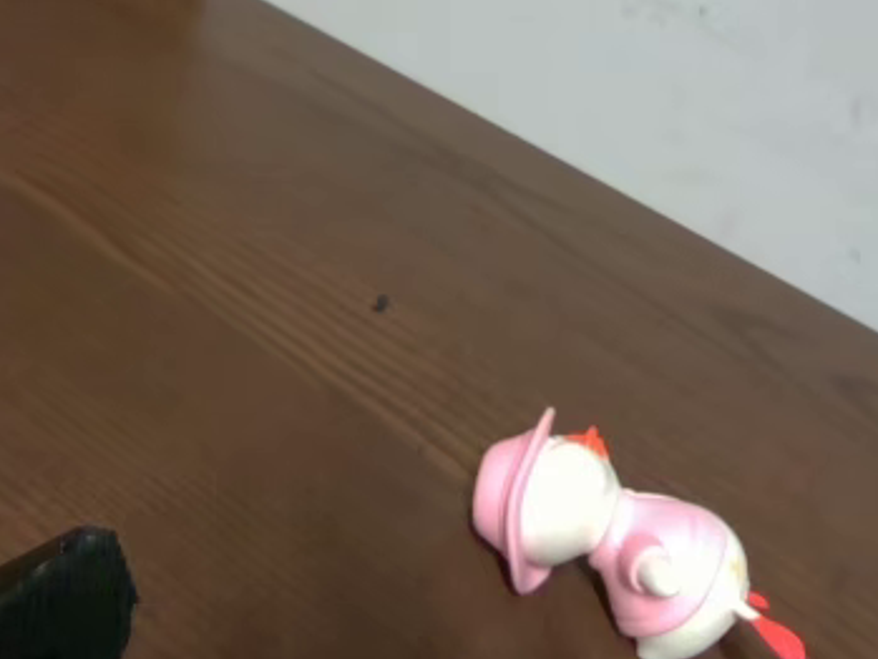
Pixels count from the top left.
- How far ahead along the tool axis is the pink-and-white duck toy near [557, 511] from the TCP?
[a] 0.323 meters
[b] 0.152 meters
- b
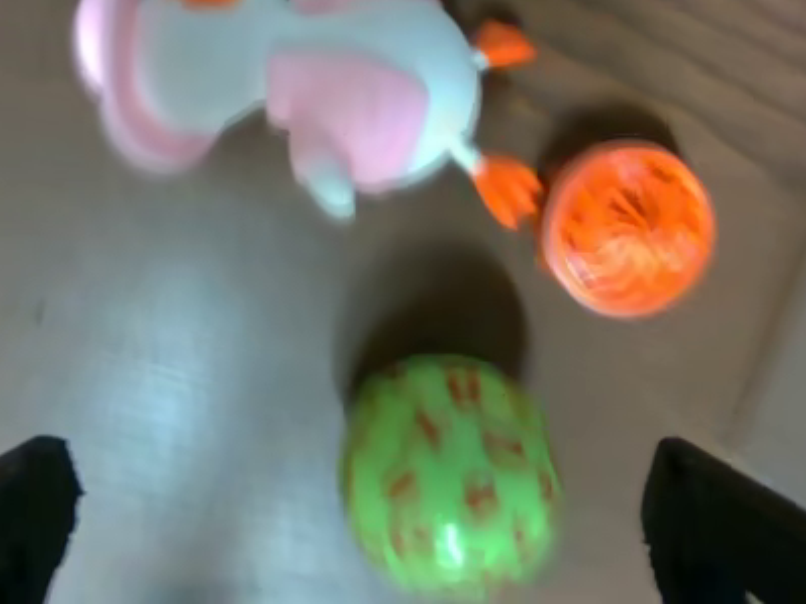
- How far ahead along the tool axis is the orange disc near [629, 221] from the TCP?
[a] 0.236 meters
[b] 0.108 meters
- b
